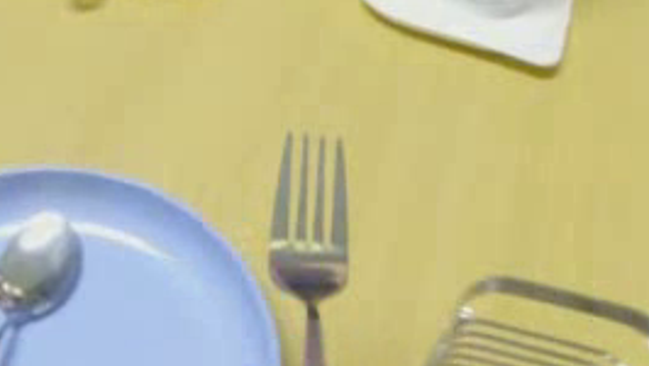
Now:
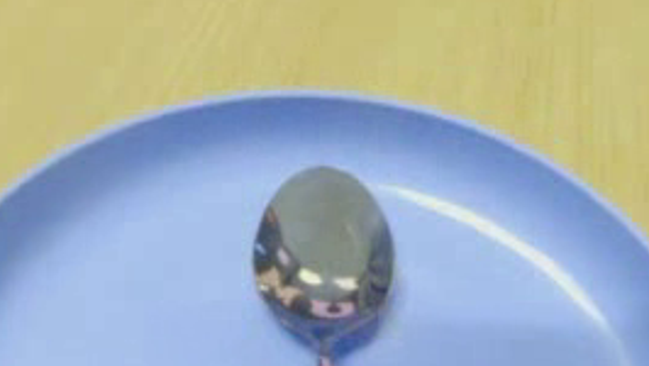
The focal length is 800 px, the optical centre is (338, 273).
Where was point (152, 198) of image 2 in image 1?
out of view
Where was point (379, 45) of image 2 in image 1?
[153, 118]
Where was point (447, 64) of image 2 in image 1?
[198, 133]
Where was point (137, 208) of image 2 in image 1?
out of view
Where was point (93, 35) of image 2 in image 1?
out of view
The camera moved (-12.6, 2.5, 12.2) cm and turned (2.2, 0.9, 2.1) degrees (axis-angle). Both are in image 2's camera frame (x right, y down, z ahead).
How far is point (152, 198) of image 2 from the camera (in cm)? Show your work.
Match in image 1: out of view, so can't triangulate
Depth ~ 22.4 cm
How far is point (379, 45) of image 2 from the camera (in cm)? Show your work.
Match in image 1: (153, 118)
Lens distortion: too large to triangulate
Depth ~ 29.8 cm
